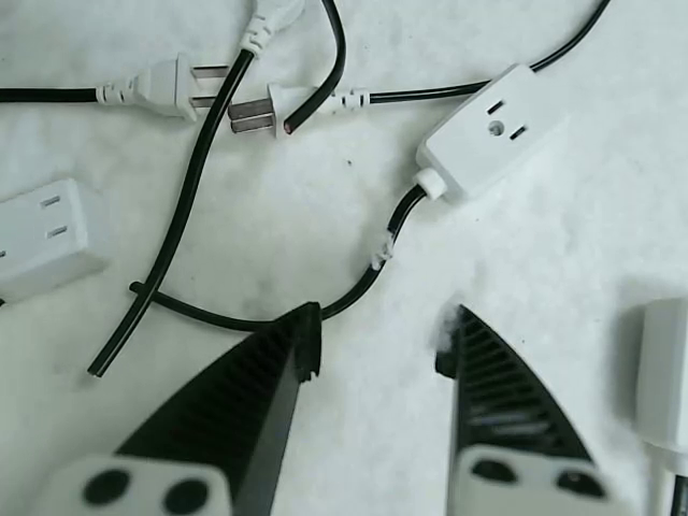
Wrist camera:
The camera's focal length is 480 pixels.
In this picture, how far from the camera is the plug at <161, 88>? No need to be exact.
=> Approximately 18 centimetres.
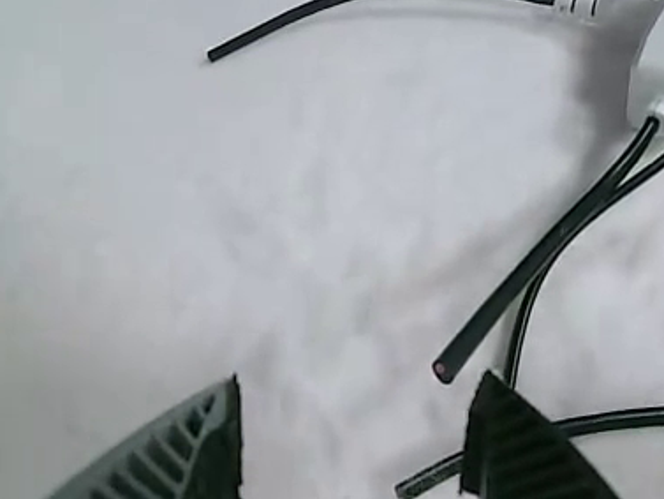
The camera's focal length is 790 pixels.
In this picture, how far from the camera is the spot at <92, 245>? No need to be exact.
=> Approximately 25 centimetres.
